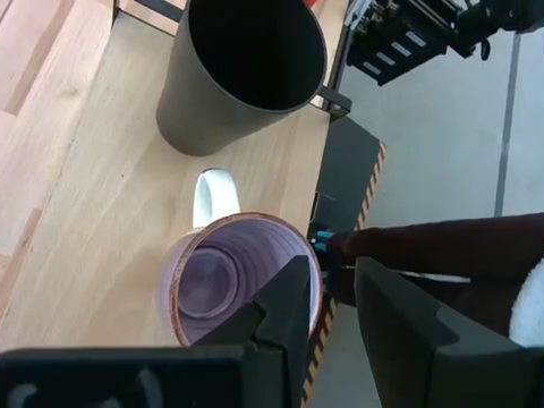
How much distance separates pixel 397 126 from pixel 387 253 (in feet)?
2.683

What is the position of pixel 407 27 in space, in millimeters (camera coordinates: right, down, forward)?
(249, -324, 656)

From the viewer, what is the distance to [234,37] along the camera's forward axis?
0.739 ft

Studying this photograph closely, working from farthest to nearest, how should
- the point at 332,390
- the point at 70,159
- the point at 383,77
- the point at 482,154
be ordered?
the point at 482,154
the point at 332,390
the point at 383,77
the point at 70,159

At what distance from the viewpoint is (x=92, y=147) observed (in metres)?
0.265

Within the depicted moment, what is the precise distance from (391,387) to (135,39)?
29.6 centimetres

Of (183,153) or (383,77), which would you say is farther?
(383,77)

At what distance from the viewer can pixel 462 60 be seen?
6.454 feet

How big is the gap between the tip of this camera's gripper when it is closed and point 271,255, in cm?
14.3

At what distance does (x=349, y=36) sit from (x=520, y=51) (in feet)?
7.680

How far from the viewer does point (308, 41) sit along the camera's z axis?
20.5 cm

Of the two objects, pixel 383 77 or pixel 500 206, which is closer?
pixel 383 77

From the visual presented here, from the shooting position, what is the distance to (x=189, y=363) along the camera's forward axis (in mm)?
35

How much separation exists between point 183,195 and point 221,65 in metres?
0.100

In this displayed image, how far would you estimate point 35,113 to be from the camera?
382mm

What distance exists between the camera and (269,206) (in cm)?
31.8

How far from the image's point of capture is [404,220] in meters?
1.652

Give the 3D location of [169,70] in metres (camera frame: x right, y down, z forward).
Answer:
(-0.058, -0.075, 0.213)

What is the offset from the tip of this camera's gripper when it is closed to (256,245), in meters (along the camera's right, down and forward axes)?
(-0.029, 0.008, 0.147)

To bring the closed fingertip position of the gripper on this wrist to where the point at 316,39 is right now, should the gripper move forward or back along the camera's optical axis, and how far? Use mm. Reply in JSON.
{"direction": "forward", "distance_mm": 92}

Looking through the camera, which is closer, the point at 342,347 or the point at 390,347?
the point at 390,347

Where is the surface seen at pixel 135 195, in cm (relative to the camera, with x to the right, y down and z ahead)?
(-9.8, -0.6, 27.3)

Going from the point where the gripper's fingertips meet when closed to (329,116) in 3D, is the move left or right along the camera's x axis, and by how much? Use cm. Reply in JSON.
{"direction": "right", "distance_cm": 3.8}

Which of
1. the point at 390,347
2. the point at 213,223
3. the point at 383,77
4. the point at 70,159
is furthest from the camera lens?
the point at 383,77

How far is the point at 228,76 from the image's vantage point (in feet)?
0.834

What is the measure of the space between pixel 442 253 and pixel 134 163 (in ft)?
2.742

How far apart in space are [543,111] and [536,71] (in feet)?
0.886
